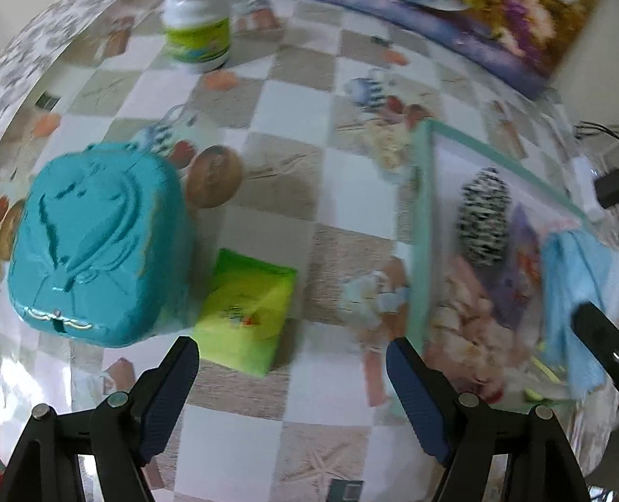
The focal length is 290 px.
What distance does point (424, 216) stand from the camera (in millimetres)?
191

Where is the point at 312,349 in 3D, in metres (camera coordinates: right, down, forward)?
(0.002, 0.063, 0.179)

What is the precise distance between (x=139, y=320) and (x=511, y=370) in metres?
0.222

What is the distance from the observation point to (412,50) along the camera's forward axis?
298 millimetres

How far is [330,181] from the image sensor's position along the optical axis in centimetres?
21.5

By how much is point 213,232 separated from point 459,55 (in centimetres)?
44.6

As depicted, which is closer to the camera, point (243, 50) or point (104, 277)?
point (104, 277)

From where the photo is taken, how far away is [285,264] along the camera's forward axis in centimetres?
19.1

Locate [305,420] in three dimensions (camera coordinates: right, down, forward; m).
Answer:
(-0.001, 0.109, 0.164)

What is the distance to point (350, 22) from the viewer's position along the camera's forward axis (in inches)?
11.55

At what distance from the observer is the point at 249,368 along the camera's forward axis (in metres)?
0.147

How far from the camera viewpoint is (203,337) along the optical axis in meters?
0.147

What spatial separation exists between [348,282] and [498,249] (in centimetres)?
12.4

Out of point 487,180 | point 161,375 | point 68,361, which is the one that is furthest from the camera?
point 487,180

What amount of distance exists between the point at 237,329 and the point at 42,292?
0.102 metres

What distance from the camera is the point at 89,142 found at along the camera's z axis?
0.597ft

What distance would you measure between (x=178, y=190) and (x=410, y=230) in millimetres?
172

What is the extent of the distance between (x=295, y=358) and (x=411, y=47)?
392 mm

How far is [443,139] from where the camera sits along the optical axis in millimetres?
235

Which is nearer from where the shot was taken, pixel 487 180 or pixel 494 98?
pixel 487 180

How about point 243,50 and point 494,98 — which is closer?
point 243,50

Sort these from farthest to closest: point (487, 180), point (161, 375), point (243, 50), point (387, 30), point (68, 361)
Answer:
1. point (387, 30)
2. point (243, 50)
3. point (487, 180)
4. point (68, 361)
5. point (161, 375)

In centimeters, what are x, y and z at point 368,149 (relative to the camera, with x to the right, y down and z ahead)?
(5.1, -8.6, 23.2)
